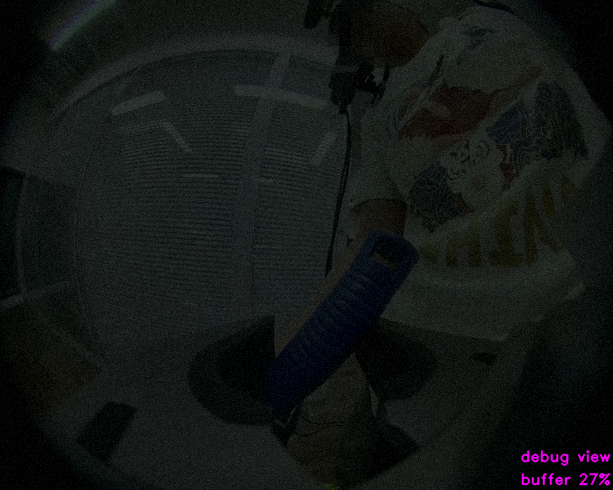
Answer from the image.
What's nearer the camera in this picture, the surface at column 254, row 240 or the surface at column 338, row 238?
surface at column 254, row 240
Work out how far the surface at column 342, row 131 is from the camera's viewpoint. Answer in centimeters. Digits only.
67.9
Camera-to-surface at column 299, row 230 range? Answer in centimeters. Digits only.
65.4
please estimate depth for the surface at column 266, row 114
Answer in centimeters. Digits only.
56.3
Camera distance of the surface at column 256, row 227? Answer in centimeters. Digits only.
59.8
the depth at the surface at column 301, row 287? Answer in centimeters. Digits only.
67.1
